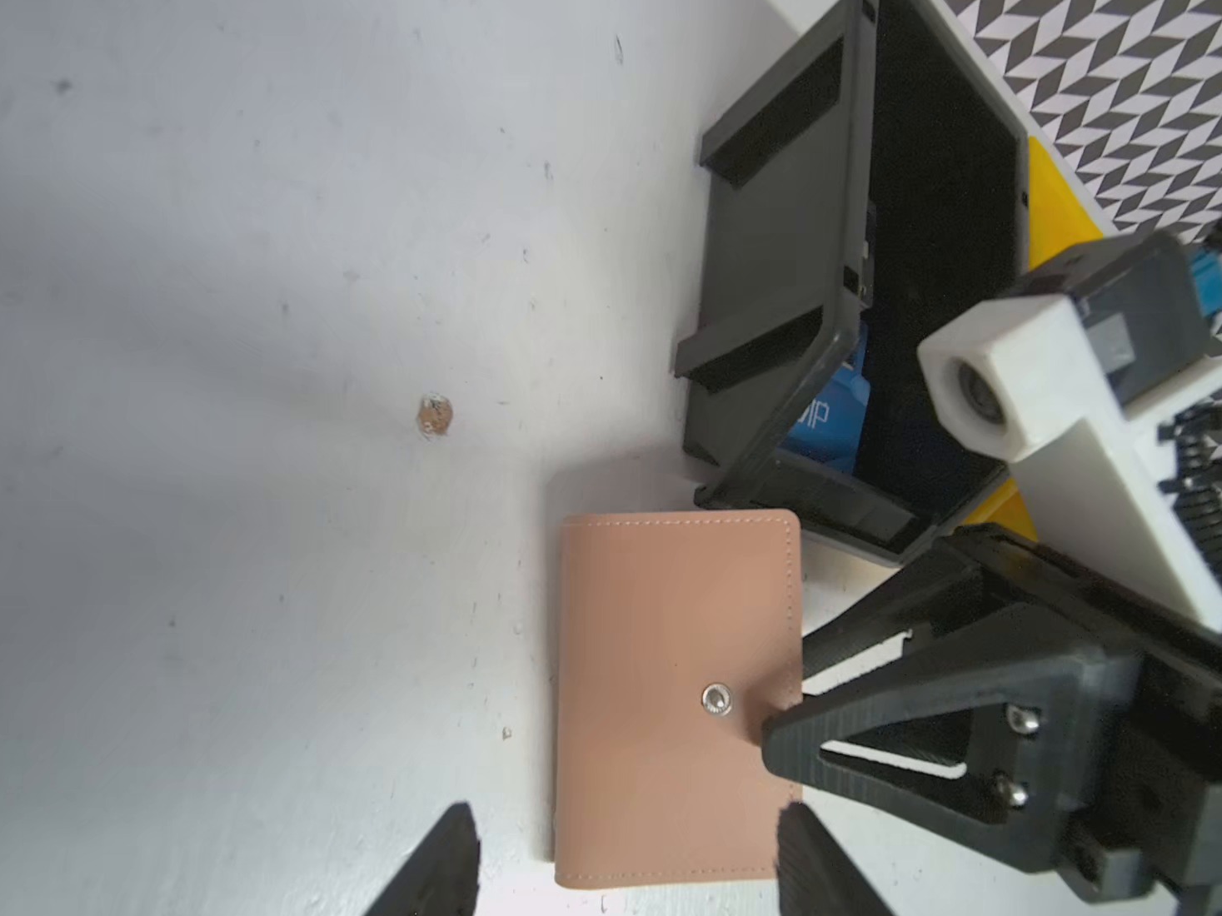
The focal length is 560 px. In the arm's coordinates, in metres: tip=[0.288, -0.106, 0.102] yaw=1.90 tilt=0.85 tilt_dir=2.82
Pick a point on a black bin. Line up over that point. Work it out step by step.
Black bin: at (770, 252)
Where the gripper would land: (438, 727)
Error right in the picture ≈ 0.091 m
Error up in the picture ≈ 0.145 m
Picture right, in the arm's axes = (cos(yaw), sin(yaw)) = (cos(1.90), sin(1.90)) = (-0.323, 0.946)
Picture up, in the arm's axes = (-sin(yaw), cos(yaw)) = (-0.946, -0.323)
Move = error right × picture right + error up × picture up = 0.091 × (-0.323, 0.946) + 0.145 × (-0.946, -0.323) = (-0.167, 0.039) m
Target = tip + move = (0.288, -0.106) + (-0.167, 0.039) = (0.121, -0.067) m
Length of the move = √((-0.167)² + 0.039²) = 0.171 m
Lined up already (within 0.02 m)? 0.171 ≥ 0.02, so no
